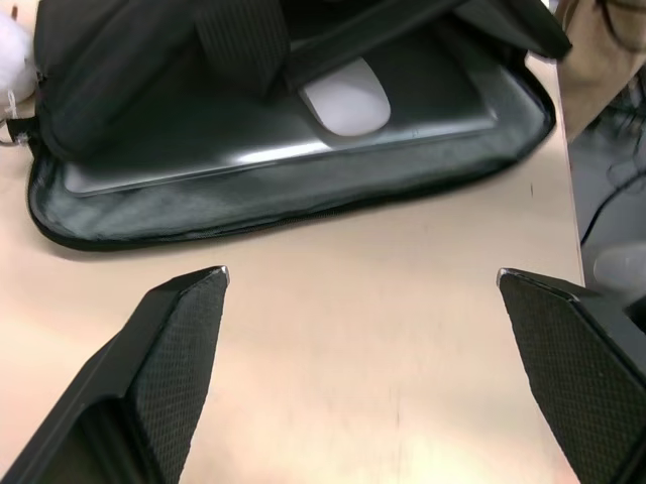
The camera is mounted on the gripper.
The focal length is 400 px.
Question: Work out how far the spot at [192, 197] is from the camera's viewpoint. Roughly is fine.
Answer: 9 in.

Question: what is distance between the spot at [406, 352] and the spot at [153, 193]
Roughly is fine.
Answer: 7 in.

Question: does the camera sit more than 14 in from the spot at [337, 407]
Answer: No.

